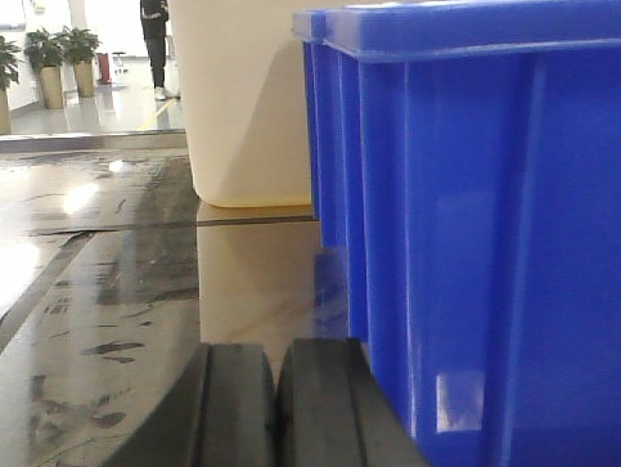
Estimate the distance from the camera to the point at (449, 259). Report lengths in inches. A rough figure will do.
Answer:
About 8 in.
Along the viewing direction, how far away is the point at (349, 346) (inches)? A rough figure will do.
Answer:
About 4 in.
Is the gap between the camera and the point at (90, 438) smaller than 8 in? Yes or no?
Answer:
No.
